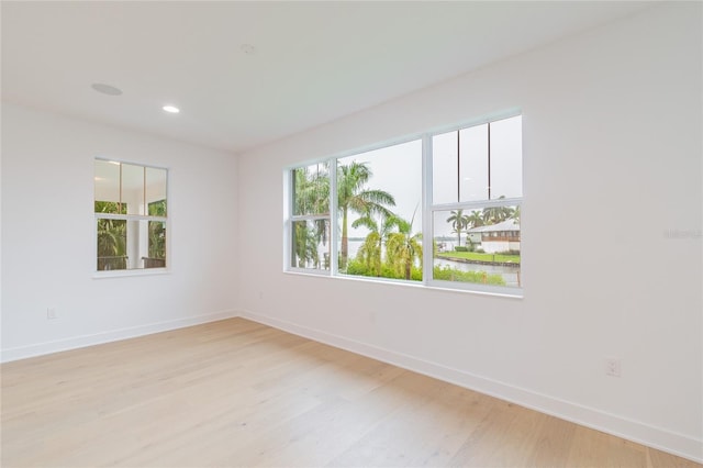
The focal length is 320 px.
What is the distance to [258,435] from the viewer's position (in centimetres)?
207

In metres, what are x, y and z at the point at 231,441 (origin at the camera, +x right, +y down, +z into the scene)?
(-0.75, 1.29, 2.01)

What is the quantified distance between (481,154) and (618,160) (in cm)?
99

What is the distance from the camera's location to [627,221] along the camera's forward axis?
6.75ft

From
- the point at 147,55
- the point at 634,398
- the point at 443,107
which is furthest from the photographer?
the point at 443,107

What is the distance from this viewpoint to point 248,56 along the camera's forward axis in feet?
8.10

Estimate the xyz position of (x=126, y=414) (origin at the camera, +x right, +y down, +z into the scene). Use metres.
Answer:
(-1.61, 1.30, 2.32)

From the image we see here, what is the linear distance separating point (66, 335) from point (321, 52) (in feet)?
13.6

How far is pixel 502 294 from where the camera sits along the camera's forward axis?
8.54 ft

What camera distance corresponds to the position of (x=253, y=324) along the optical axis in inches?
187

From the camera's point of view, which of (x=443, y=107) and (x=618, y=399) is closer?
(x=618, y=399)

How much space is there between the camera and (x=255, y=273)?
5.01m

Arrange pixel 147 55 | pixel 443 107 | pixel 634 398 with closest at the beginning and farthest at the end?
1. pixel 634 398
2. pixel 147 55
3. pixel 443 107

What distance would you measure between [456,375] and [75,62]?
401 centimetres

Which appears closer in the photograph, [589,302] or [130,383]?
[589,302]

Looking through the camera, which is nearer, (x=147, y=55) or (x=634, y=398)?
(x=634, y=398)

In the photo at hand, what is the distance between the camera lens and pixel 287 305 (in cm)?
445

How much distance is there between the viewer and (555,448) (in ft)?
6.33

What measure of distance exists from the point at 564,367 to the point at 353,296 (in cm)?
202

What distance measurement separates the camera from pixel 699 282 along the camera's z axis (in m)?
1.85

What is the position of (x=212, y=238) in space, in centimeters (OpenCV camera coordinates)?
(-216, 8, 503)

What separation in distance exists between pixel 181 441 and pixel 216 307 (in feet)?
10.5

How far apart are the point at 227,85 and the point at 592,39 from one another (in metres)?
2.85
